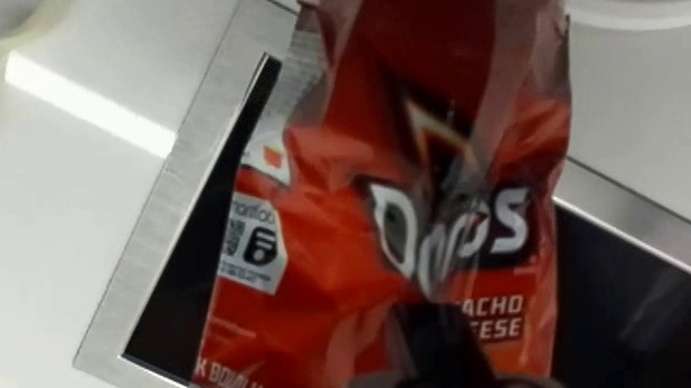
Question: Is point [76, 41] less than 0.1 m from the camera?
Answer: No

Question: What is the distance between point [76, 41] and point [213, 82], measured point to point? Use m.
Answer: 0.053 m

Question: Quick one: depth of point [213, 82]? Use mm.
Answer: 314 mm

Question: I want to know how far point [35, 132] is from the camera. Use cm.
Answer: 32.2 cm

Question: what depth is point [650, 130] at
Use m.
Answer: 0.319 m

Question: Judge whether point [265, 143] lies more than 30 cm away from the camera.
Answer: No

